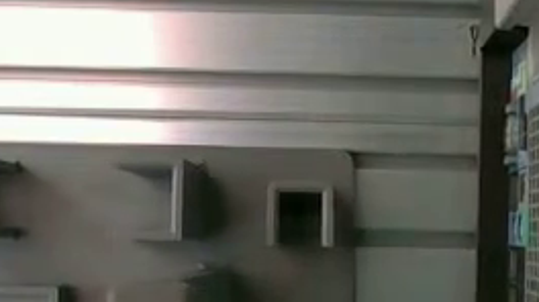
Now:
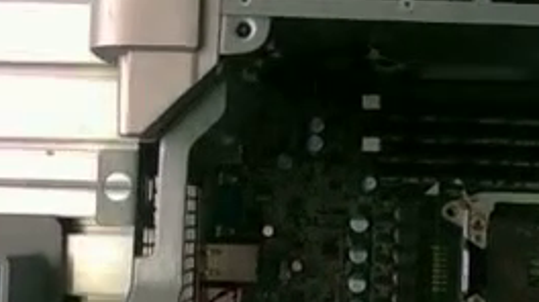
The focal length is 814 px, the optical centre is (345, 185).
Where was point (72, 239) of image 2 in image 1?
[362, 174]
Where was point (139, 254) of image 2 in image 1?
out of view
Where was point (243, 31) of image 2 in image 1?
out of view
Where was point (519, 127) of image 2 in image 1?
out of view
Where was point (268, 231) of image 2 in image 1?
out of view
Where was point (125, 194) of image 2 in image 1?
out of view
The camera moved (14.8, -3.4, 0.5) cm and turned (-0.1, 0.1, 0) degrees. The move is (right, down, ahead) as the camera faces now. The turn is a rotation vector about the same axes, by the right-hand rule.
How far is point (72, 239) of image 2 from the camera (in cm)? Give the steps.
Match in image 1: (362, 174)
Lens distortion: small
Without the rotation = (362, 174) rotated by (0.1, -0.1, 0) degrees = (361, 173)
Parallax in x = 361 − 72 = 289 px
Pixels from centre = 361 − 345 = 16 px
Depth = (focal length × move right − pixels from centre × move ahead) / parallax = (814 × 14.8 − 16 × 0.5) / 289 = (12047.2 − 8) / 289 = 12039.2 / 289 = 41.7 cm
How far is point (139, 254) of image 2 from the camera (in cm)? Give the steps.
Match in image 1: out of view, so can't triangulate
Depth ≈ 26.0 cm
